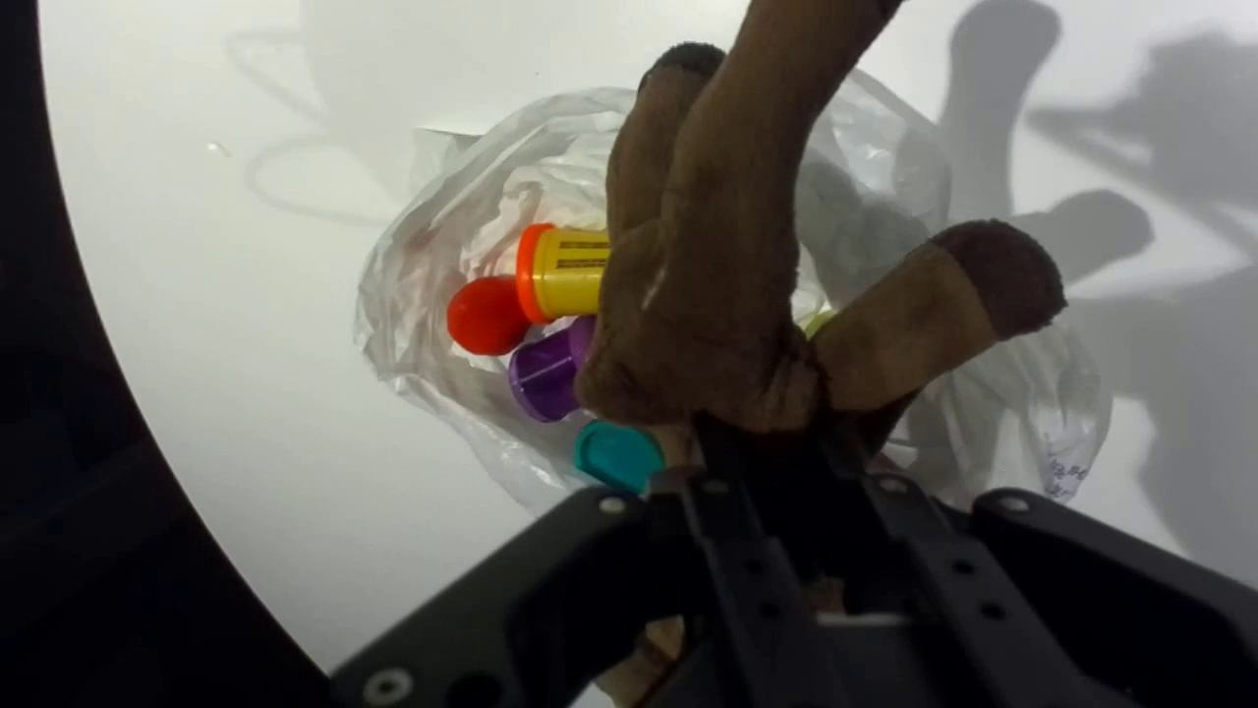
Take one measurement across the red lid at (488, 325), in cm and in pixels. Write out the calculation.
Real span ≈ 4.2 cm
Opposite edges: (471, 281), (499, 354)
Span in the image = √((499 - 471)² + (354 - 281)²) = 78 px
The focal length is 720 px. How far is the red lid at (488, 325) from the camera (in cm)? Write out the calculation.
Distance = focal length × real span / span in the image = 720 × 4.2 / 78 = 38.8 cm
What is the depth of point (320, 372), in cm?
50.7
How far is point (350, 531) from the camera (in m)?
0.577
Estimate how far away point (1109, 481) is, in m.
0.333
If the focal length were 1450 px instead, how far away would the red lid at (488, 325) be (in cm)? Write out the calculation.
Distance = focal length × real span / span in the image = 1450 × 4.2 / 78 = 78.1 cm
